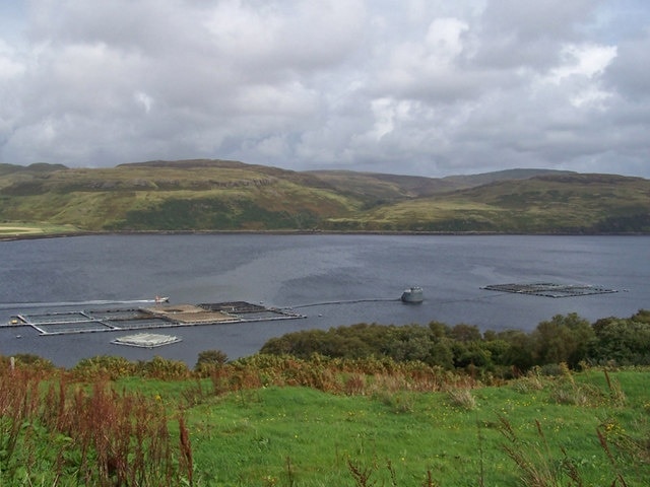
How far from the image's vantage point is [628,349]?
25266 mm

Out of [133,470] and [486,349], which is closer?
[133,470]

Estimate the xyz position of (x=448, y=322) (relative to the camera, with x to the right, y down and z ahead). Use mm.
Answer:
(15047, 9598, 70188)

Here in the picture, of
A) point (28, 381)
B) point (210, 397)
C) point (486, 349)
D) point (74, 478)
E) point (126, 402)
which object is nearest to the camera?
point (74, 478)

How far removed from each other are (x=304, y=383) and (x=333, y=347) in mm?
25661

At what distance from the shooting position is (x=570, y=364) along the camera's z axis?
27359 millimetres

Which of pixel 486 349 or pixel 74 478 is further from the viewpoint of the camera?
pixel 486 349

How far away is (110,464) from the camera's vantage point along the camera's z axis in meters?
6.95

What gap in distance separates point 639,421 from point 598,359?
16871mm

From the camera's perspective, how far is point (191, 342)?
59719 mm

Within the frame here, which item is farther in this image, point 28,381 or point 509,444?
point 28,381

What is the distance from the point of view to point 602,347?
26875 millimetres

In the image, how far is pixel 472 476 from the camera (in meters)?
7.46

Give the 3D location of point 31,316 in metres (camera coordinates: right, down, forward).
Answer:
(-36.91, 9.15, 72.50)

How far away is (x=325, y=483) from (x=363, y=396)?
6.96m

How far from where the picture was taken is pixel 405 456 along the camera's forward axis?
8.56 meters

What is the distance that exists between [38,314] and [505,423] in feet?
258

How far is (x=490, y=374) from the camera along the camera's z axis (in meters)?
19.9

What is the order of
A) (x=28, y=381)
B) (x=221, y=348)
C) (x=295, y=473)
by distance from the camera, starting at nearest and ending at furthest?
(x=295, y=473) < (x=28, y=381) < (x=221, y=348)

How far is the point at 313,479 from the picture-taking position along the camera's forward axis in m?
7.13

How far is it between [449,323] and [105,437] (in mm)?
66403

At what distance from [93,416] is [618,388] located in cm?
1096

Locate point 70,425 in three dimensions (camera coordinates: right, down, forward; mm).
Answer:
(-3729, 2672, 8438)
